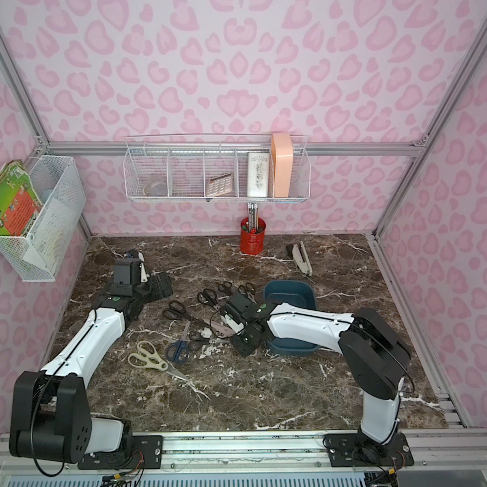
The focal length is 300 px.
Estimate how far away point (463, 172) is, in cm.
85.3
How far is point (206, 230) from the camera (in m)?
1.26
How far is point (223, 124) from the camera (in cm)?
93.9
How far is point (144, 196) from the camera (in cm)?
98.7
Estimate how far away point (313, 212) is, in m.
1.20
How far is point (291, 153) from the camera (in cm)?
82.4
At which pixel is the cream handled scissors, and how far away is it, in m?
(147, 358), 0.902 m
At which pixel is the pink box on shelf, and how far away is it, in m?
(282, 142), 0.843 m
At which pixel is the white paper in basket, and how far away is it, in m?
(48, 242), 0.840 m
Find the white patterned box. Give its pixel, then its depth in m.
(258, 163), 0.940 m
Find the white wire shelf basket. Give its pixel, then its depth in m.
(246, 168), 0.955 m
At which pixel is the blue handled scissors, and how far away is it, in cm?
(178, 352), 91.1 cm
